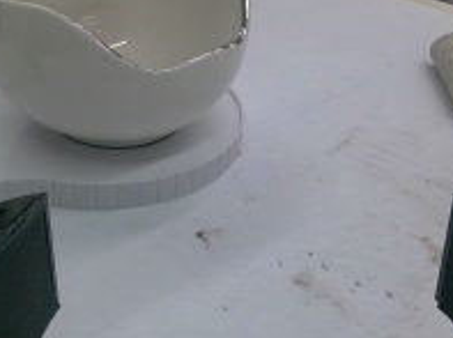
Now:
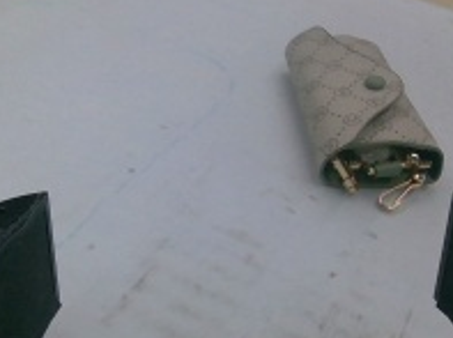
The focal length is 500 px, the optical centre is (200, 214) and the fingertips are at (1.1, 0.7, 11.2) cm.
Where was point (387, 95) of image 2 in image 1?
out of view
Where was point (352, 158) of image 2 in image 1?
out of view
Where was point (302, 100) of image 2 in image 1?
[445, 72]
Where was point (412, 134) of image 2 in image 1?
out of view
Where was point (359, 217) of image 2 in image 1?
out of view
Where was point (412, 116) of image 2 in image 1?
out of view
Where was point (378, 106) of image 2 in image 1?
out of view
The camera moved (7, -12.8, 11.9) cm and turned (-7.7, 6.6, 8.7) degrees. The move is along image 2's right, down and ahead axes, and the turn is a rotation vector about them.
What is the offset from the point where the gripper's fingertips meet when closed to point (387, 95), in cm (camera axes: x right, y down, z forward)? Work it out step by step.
Same point in image 1: out of view, so can't triangulate
Depth by eye ≈ 24.2 cm
Right of the camera = (x - centre x) × depth / focal length = (387 - 200) × 24.2 / 500 = 9.1 cm
Down from the camera = (y - centre y) × depth / focal length = (95 - 214) × 24.2 / 500 = -5.8 cm
Offset = (right, down, depth) - fingertips = (9.1, -5.8, 24.2) - (1.1, 0.7, 11.2) = (8.0, -6.5, 13.0) cm
If I closed now, would that point be between the fingertips? no
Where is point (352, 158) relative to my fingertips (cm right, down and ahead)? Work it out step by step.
Same point in image 1: out of view, so can't triangulate
Depth by eye ≈ 23.9 cm
Right of the camera = (x - centre x) × depth / focal length = (352 - 200) × 23.9 / 500 = 7.3 cm
Down from the camera = (y - centre y) × depth / focal length = (158 - 214) × 23.9 / 500 = -2.7 cm
Offset = (right, down, depth) - fingertips = (7.3, -2.7, 23.9) - (1.1, 0.7, 11.2) = (6.2, -3.4, 12.7) cm
If I closed now, would that point be between the fingertips? no
